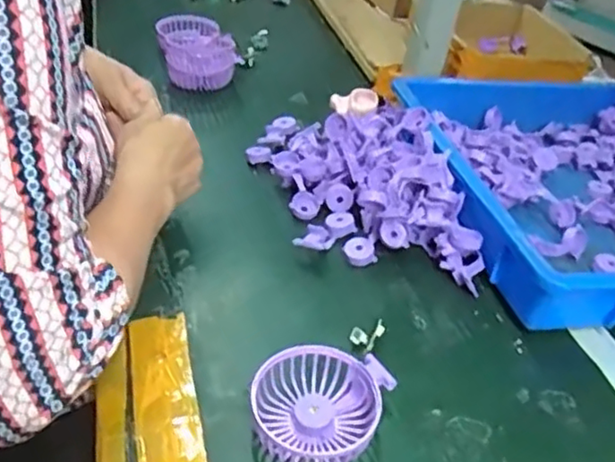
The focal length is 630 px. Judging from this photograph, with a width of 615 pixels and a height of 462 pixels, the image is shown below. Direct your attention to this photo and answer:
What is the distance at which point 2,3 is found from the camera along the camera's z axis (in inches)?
12.27

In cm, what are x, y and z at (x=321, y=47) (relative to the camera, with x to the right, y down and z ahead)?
(2.3, -29.0, 99.5)

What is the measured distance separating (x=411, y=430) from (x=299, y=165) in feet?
1.026

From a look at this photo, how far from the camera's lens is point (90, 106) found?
494 millimetres

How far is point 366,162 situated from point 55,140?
37.0cm

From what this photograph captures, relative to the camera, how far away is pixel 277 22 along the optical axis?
1.056 m

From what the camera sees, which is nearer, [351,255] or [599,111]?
[351,255]

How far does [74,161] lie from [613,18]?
1.009 m

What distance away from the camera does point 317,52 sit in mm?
985

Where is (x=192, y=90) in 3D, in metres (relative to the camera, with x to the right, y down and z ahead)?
(-0.149, -0.183, 0.819)

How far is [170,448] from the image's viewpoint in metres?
0.429

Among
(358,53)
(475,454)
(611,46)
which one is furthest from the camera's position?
(611,46)

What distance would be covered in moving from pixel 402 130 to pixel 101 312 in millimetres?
411

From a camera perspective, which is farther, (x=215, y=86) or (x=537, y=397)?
(x=215, y=86)

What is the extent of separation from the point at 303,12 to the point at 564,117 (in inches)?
19.56

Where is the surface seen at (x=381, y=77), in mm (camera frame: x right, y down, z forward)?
(99, -204, 833)

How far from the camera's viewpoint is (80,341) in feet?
1.177

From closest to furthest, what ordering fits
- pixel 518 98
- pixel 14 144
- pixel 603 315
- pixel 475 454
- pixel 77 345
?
1. pixel 14 144
2. pixel 77 345
3. pixel 475 454
4. pixel 603 315
5. pixel 518 98

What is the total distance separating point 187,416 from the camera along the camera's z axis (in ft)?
1.471

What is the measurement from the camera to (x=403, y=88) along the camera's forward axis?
29.85 inches

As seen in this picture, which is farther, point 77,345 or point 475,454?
point 475,454

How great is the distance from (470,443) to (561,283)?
0.493ft

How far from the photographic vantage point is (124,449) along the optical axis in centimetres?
42.6
